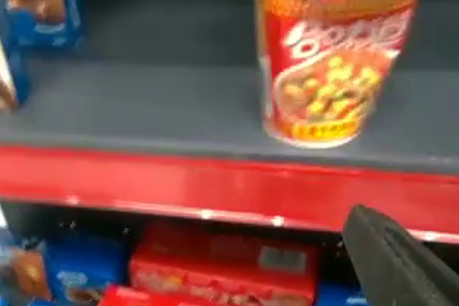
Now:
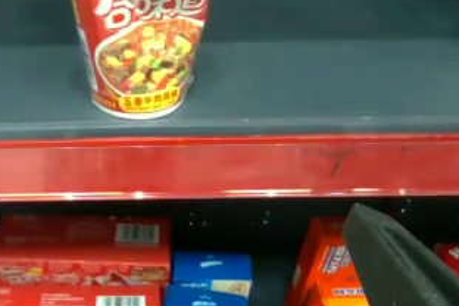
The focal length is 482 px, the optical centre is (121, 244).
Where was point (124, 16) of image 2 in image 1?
[312, 46]
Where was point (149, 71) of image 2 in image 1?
[329, 101]
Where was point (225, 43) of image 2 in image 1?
[413, 72]
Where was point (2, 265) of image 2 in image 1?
[142, 270]
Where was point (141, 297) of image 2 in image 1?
out of view
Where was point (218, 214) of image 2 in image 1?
hidden
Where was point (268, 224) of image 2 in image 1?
hidden
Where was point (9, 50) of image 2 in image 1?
[184, 70]
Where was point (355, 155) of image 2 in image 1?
out of view
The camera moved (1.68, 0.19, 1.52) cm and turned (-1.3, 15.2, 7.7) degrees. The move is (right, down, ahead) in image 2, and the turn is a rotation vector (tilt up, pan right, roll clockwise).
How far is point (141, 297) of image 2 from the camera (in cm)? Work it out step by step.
In image 1: out of view, so can't triangulate
Estimated depth ≈ 56.3 cm
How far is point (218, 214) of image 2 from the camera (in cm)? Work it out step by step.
In image 1: hidden, so can't triangulate
Estimated depth ≈ 76.7 cm
